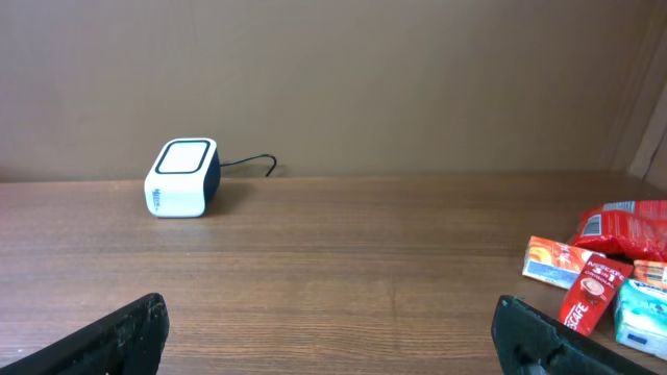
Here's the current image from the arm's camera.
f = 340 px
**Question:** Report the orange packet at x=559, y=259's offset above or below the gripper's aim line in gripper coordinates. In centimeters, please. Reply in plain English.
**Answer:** The TCP, moving up or down in the tool frame to center on the orange packet at x=559, y=259, needs to go 15.0 cm down.

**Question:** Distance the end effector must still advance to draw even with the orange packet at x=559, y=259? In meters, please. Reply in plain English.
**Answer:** Along the tool axis, the orange packet at x=559, y=259 sits beyond the tool tip by 0.225 m.

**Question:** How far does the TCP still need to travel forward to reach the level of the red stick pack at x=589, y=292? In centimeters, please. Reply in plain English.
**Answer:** To be level with the red stick pack at x=589, y=292, the gripper must still advance 17.6 cm.

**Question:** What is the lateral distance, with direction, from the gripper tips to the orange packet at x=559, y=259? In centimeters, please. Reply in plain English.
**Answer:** The TCP must translate sideways to align with the orange packet at x=559, y=259, by 24.4 cm right.

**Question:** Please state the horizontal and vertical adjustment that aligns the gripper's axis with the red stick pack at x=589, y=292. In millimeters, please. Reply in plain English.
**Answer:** In the gripper's frame, pointing the fingers straight at the red stick pack at x=589, y=292 calls for a shift of 243 mm right and 150 mm down.

